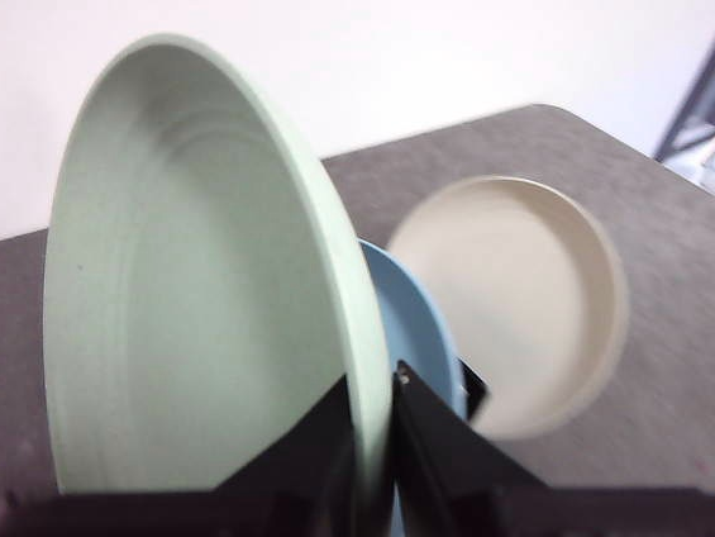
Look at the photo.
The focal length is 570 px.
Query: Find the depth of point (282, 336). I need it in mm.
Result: 176
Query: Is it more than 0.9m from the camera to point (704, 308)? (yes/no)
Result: no
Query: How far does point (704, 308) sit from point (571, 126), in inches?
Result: 16.2
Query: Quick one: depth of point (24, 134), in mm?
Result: 485
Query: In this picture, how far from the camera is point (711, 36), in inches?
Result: 45.7
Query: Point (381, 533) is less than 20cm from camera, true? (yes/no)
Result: yes
